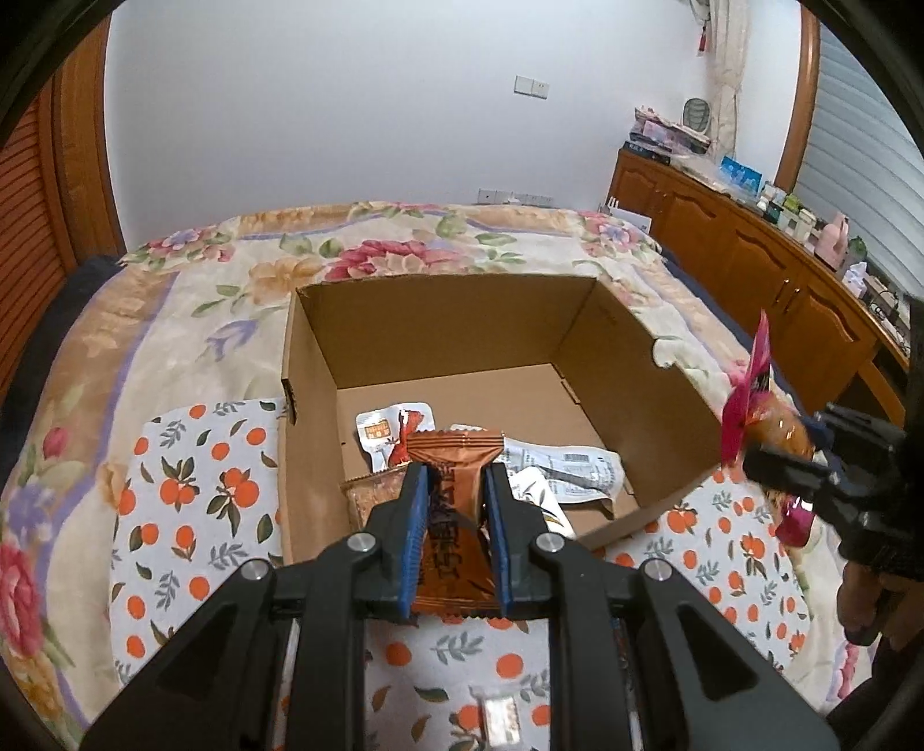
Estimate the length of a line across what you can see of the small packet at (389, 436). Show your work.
True size ≈ 6.8 cm
Endpoints: (361, 444), (435, 425)
Size in pixels = √((435 − 361)² + (444 − 425)²) = 76 px
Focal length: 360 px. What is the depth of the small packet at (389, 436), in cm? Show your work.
Distance = focal length × true size ÷ size in pixels = 360 × 6.8 ÷ 76 = 32.2 cm
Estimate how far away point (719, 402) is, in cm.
45.6
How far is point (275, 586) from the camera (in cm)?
6.4
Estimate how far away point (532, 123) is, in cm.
132.2
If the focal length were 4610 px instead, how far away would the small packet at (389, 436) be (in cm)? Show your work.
Distance = focal length × true size ÷ size in pixels = 4610 × 6.8 ÷ 76 = 412.5 cm
